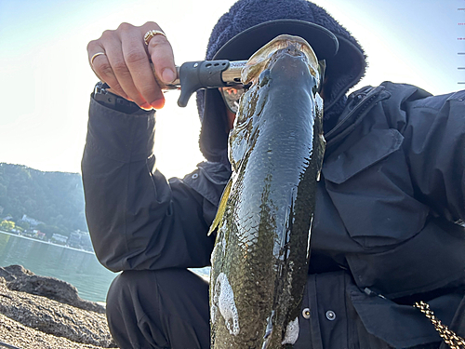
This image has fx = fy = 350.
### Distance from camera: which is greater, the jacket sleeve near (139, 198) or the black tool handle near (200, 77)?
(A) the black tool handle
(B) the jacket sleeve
(B) the jacket sleeve

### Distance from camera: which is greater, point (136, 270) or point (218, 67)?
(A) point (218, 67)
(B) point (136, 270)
(B) point (136, 270)

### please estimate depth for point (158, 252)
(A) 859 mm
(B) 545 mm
(B) 545 mm

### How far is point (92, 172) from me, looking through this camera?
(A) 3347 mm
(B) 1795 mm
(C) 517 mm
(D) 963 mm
(C) 517 mm

